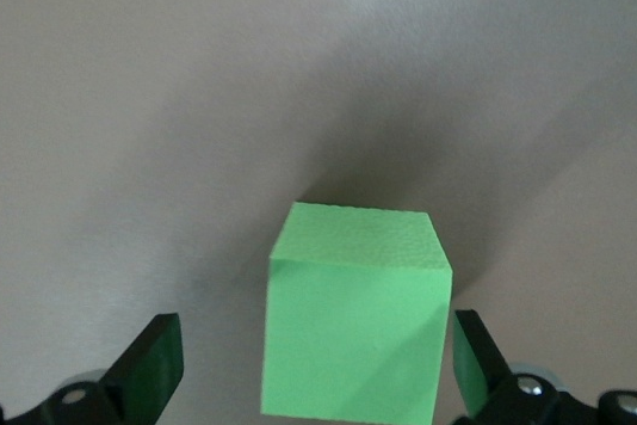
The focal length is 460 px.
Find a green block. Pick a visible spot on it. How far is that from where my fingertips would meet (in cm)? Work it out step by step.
Where the fingertips would meet: pixel (318, 318), depth ≈ 16.4 cm
Green block: pixel (360, 278), depth ≈ 15.7 cm
Forward = object depth − fingertip depth = 15.7 − 16.4 = -0.7 cm
Right of the fingertips ≈ 1.5 cm
Down from the fingertips ≈ -1.6 cm
Total distance = √(forward² + right² + down²) = √((-0.7)² + 1.5² + (-1.6)²) = 2.3 cm
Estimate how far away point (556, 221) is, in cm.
20.8
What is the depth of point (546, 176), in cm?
20.4
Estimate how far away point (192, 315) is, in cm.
22.2
